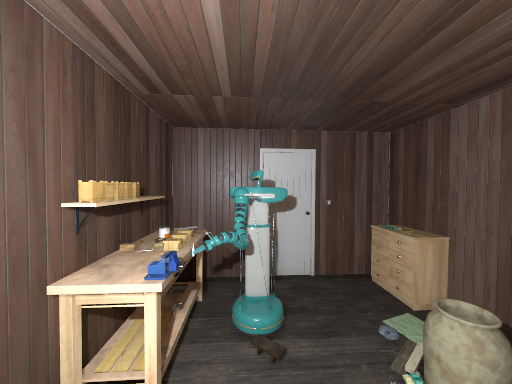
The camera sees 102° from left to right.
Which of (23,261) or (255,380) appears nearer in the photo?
(23,261)

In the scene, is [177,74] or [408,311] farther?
[408,311]

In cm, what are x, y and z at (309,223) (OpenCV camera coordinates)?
(87.0, 51.2, 335.4)

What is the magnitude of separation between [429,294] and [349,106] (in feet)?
7.82

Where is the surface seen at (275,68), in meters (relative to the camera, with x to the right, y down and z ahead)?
(0.151, -0.954, 1.593)

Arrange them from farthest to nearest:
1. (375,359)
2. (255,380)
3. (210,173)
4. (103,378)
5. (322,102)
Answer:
(210,173), (322,102), (375,359), (255,380), (103,378)

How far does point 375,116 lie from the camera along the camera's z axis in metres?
2.65

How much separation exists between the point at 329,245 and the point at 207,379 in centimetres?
247.6

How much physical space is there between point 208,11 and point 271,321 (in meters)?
2.39

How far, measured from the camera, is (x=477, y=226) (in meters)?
2.13

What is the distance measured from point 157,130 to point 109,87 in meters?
0.95

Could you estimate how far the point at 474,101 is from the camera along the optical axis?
85.17 inches

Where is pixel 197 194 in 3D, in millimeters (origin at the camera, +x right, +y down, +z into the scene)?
(-915, 39, 3227)

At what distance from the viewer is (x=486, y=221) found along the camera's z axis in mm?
2053

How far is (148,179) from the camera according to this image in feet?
7.78

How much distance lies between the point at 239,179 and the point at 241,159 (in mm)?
317

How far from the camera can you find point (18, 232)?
3.273 ft

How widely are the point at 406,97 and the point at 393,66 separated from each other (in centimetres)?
72.2

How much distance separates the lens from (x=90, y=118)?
1.47 m

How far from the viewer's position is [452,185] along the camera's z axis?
238.6cm

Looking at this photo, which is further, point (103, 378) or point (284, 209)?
point (284, 209)

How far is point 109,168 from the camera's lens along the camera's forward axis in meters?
1.68

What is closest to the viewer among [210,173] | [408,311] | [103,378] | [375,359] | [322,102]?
[103,378]
